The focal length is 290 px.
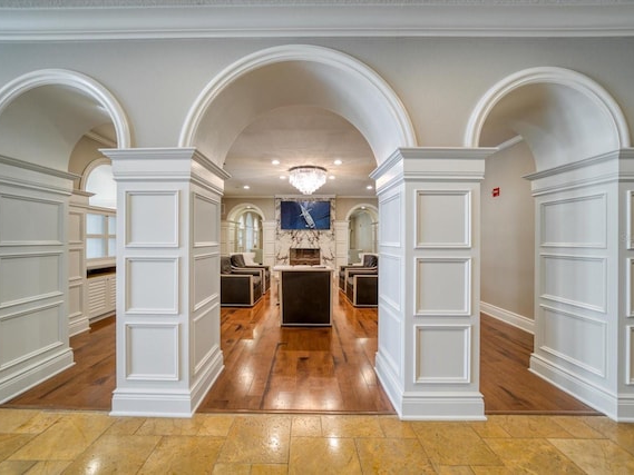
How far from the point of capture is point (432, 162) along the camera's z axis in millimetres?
2250

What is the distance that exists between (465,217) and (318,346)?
2.39m

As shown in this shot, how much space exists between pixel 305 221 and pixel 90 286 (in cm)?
652

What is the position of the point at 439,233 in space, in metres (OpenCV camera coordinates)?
(0.93, -0.03, 2.27)

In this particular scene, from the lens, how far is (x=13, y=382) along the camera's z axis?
2.37m

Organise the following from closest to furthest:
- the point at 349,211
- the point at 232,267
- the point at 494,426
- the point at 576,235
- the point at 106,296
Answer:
1. the point at 494,426
2. the point at 576,235
3. the point at 106,296
4. the point at 232,267
5. the point at 349,211

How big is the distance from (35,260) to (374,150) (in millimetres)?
3385

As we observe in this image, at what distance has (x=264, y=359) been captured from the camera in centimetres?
325

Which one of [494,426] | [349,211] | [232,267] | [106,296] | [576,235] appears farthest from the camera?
[349,211]

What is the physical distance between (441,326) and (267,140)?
3.68 meters

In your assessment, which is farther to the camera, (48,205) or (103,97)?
(48,205)

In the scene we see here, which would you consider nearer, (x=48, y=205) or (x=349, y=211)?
(x=48, y=205)

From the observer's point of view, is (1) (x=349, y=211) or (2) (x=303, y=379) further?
(1) (x=349, y=211)

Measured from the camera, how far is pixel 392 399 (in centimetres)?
241

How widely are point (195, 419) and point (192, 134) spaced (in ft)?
7.10

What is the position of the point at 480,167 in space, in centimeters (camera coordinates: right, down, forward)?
(124, -53, 227)

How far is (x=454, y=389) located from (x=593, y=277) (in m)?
1.47

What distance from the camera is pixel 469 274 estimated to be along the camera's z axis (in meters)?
2.26

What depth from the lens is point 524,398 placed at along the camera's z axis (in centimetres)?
252

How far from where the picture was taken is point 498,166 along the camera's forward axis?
4.97 m

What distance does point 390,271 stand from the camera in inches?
105

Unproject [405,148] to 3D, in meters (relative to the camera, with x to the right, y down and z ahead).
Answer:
(0.65, -0.66, 2.19)

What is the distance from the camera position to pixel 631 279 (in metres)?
2.28
